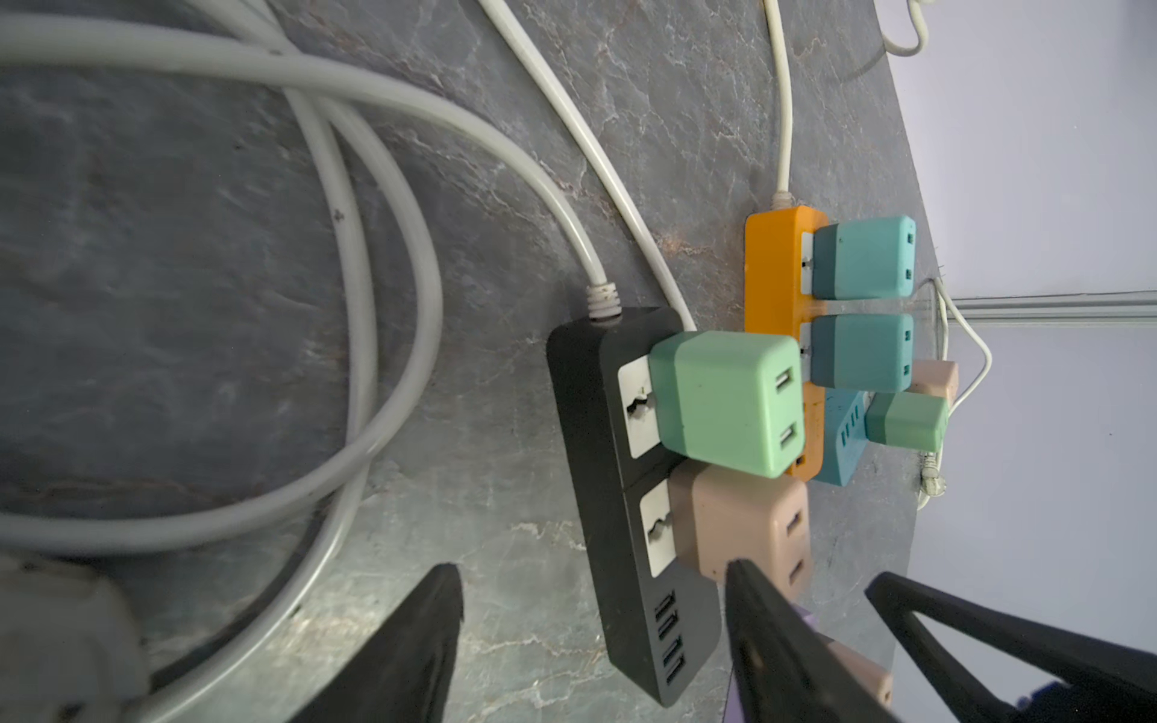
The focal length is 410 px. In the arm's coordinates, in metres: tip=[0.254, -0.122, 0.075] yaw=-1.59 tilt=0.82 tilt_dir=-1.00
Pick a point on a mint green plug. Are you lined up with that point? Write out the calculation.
Mint green plug: at (725, 378)
Where the gripper would land if lowered vertically: (458, 505)
Gap right in the picture ≈ 0.058 m
Gap up in the picture ≈ 0.043 m
Picture right, in the arm's axes = (cos(yaw), sin(yaw)) = (cos(-1.59), sin(-1.59)) = (-0.019, -1.000)
Picture up, in the arm's axes = (-sin(yaw), cos(yaw)) = (1.000, -0.019)
Move = gap right · picture right + gap up · picture up = 0.058 · (-0.019, -1.000) + 0.043 · (1.000, -0.019) = (0.042, -0.059) m
Goal = tip + move = (0.254, -0.122) + (0.042, -0.059) = (0.296, -0.181) m
Distance to move = √(0.042² + (-0.059)²) = 0.072 m
Lined up (within 0.02 m)? 0.072 ≥ 0.02, so no
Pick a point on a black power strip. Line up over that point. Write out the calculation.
Black power strip: at (660, 613)
Where the gripper would land if lowered vertically: (458, 505)
Gap right in the picture ≈ 0.072 m
Gap up in the picture ≈ -0.052 m
Picture right, in the arm's axes = (cos(yaw), sin(yaw)) = (cos(-1.59), sin(-1.59)) = (-0.019, -1.000)
Picture up, in the arm's axes = (-sin(yaw), cos(yaw)) = (1.000, -0.019)
Move = gap right · picture right + gap up · picture up = 0.072 · (-0.019, -1.000) + (-0.052) · (1.000, -0.019) = (-0.053, -0.071) m
Goal = tip + move = (0.254, -0.122) + (-0.053, -0.071) = (0.201, -0.193) m
Distance to move = √((-0.053)² + (-0.071)²) = 0.089 m
Lined up to begin with (within 0.02 m)? 0.089 ≥ 0.02, so no
